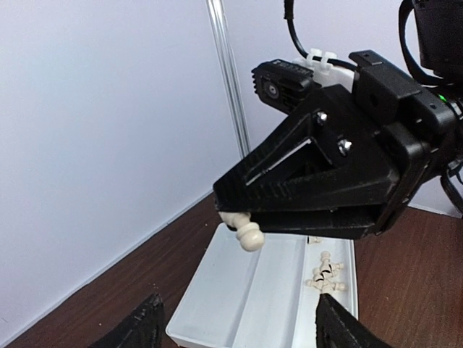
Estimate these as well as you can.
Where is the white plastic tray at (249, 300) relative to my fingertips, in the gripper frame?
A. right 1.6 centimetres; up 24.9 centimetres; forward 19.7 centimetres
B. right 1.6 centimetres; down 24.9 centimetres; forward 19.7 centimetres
B. right 1.6 centimetres; down 24.9 centimetres; forward 19.7 centimetres
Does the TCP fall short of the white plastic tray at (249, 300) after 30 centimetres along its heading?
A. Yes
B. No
B. No
